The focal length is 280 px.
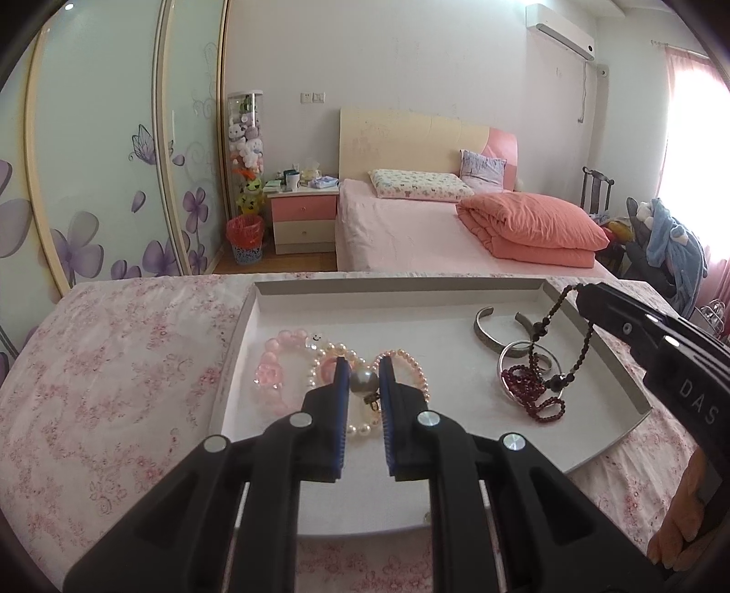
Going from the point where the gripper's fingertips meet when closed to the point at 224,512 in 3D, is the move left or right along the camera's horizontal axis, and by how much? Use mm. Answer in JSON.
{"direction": "left", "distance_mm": 33}

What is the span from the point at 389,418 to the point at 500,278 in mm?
249

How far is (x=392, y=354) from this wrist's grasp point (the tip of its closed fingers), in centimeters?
9.2

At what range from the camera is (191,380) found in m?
0.19

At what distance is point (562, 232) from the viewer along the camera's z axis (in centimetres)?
98.1

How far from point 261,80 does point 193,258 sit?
53.18 inches

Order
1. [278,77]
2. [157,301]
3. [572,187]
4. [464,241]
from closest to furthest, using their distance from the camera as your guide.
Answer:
[157,301] → [464,241] → [278,77] → [572,187]

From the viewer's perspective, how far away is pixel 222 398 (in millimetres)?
151

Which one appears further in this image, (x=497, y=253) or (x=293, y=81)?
(x=293, y=81)

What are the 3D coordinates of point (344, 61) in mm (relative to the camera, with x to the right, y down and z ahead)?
(-137, -1675, 1461)

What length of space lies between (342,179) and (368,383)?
2.00 m

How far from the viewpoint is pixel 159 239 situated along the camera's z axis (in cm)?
106.0

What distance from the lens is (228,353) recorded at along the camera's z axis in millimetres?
176

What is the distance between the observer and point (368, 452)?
156 millimetres

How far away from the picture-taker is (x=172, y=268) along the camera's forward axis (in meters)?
1.21

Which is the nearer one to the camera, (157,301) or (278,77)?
(157,301)

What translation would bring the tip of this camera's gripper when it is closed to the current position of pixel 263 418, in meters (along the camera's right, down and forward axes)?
(-0.067, 0.046, 0.038)

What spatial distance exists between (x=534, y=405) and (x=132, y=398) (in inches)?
12.53

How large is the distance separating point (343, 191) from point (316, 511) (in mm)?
1783

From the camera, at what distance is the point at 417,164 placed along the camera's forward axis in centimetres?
190.7

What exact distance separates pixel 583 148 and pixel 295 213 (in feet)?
9.54

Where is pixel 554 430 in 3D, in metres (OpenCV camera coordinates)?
(0.146, 0.102, 0.160)

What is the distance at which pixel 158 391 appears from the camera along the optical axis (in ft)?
0.56

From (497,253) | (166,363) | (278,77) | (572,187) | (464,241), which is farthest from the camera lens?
(572,187)

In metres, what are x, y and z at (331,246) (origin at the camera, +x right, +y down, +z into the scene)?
(-0.222, -0.355, 1.910)

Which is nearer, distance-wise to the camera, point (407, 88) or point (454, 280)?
point (454, 280)

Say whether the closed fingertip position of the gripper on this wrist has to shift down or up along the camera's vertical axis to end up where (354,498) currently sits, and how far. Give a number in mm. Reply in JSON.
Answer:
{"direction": "down", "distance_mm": 80}
